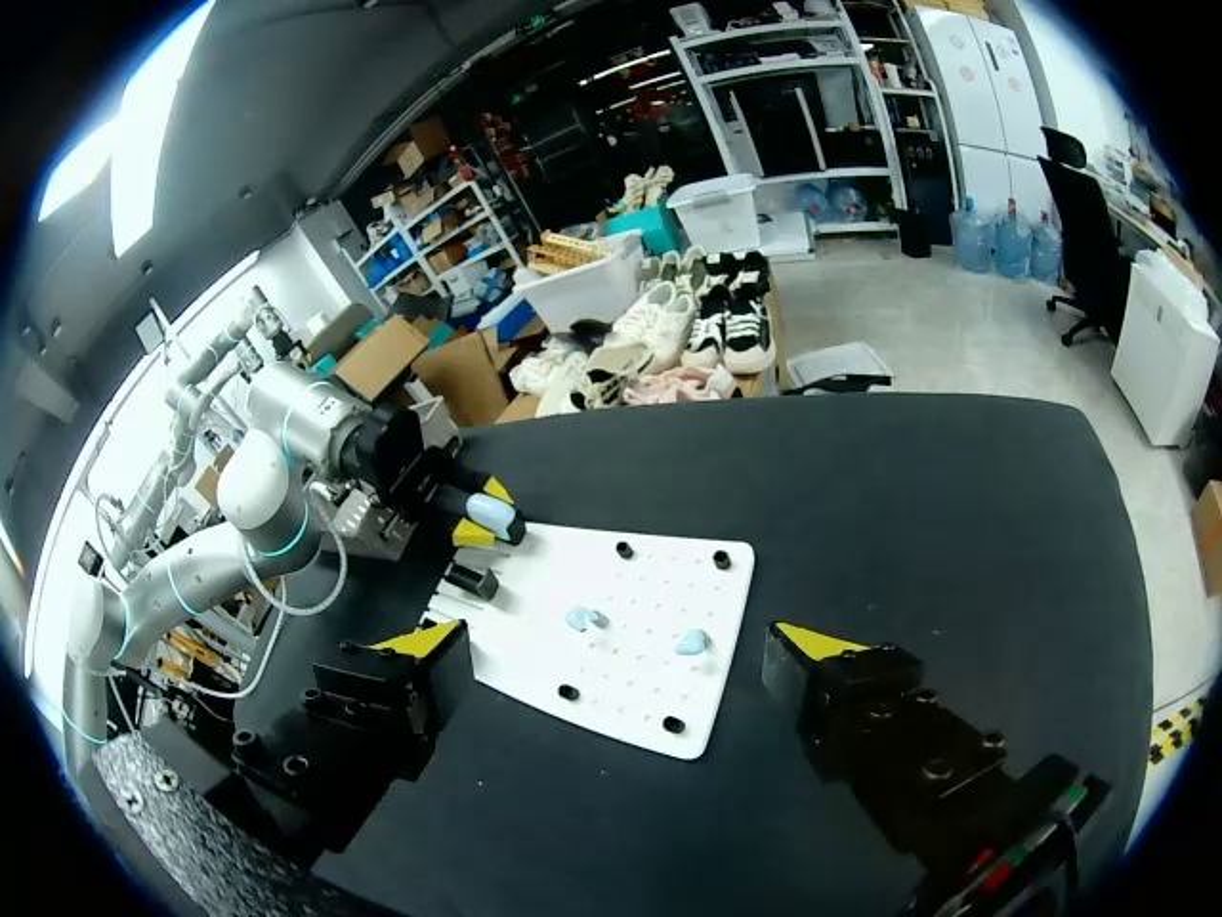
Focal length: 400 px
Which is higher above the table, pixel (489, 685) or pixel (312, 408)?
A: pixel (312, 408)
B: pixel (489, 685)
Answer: A
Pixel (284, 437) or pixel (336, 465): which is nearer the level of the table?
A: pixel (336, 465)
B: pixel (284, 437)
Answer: A
